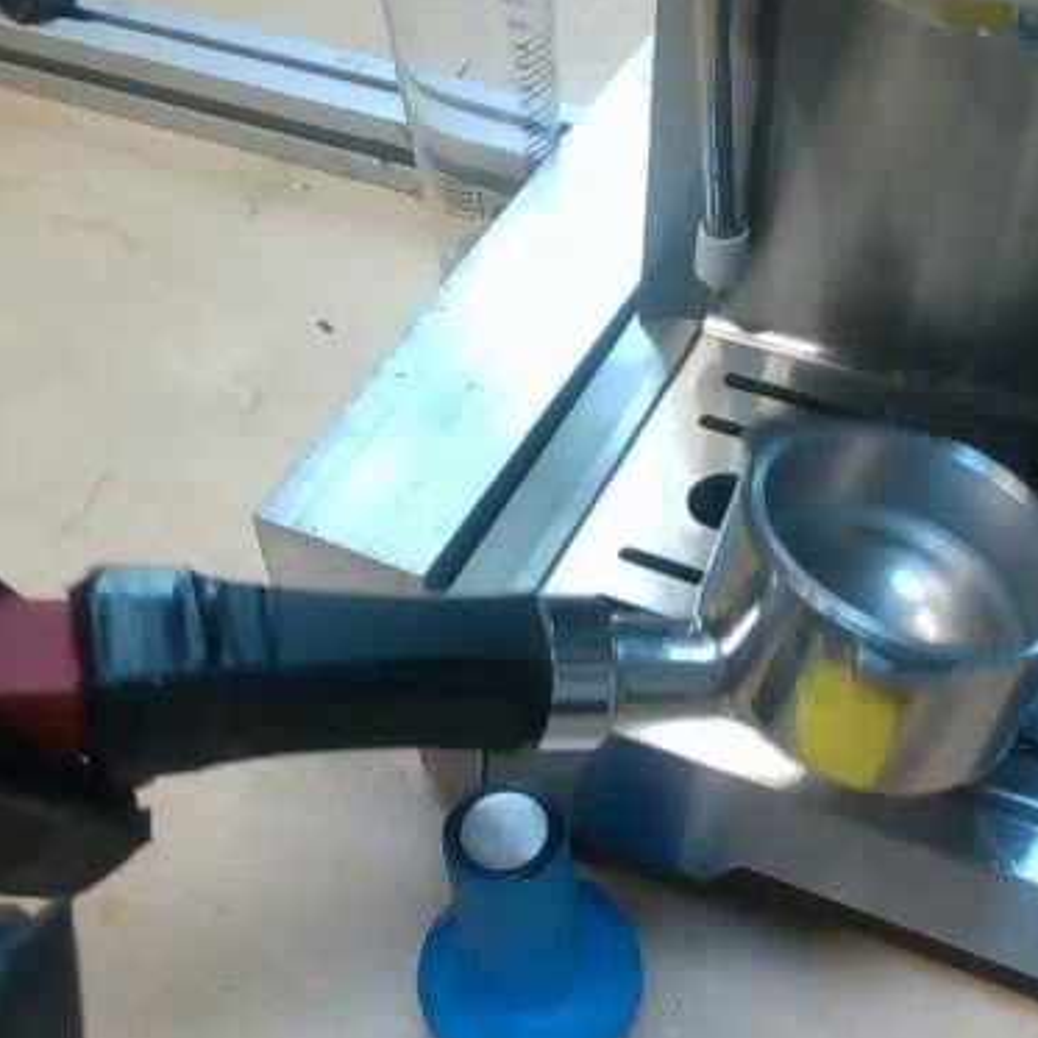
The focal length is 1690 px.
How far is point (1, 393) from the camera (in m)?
0.537
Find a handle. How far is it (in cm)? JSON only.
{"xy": [210, 669], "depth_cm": 24.9}
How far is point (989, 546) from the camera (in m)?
0.299
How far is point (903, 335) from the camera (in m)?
0.420
